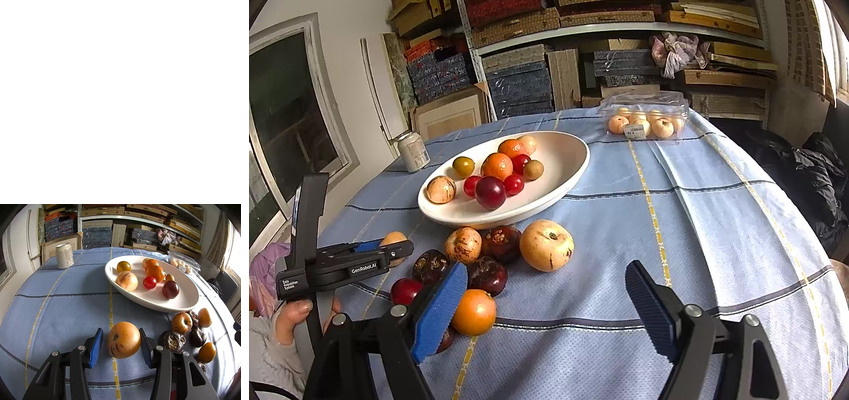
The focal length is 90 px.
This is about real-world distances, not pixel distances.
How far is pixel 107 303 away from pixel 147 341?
0.356 ft

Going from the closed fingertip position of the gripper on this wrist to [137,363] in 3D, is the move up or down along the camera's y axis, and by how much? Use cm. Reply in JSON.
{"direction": "down", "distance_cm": 4.2}

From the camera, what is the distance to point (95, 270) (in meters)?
0.259

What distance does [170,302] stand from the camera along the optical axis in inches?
7.23

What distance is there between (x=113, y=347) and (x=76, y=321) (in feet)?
0.273

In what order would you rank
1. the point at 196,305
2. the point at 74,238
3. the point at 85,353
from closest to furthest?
the point at 85,353, the point at 196,305, the point at 74,238

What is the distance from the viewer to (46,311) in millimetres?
146

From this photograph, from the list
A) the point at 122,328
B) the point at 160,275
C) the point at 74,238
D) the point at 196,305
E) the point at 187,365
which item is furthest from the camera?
the point at 74,238

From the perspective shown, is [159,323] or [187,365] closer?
[187,365]

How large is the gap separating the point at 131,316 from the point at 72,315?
0.106 metres

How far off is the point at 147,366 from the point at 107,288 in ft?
0.557

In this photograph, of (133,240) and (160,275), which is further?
(133,240)

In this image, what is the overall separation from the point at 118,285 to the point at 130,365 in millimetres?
133

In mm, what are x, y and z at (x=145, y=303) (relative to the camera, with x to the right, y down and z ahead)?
(36, -5, 136)

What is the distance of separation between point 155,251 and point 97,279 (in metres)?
1.263

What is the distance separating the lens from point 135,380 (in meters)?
0.091

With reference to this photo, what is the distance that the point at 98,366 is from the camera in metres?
0.101

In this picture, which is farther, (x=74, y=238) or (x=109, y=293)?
(x=74, y=238)

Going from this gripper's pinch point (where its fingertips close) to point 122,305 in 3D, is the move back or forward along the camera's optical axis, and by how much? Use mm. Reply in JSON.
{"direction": "forward", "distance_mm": 42}

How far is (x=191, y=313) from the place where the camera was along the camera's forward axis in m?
0.149

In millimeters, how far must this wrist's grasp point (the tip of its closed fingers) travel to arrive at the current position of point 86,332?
54

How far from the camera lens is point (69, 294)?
18.2 centimetres

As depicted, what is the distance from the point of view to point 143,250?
1.529ft

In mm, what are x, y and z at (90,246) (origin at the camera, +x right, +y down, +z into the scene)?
(-411, -813, 1014)

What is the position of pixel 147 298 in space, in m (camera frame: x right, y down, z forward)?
(0.053, -0.016, 0.182)

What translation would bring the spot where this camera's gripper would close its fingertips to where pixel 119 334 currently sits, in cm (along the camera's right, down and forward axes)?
(-0.1, -0.5, -3.2)

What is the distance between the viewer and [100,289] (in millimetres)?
200
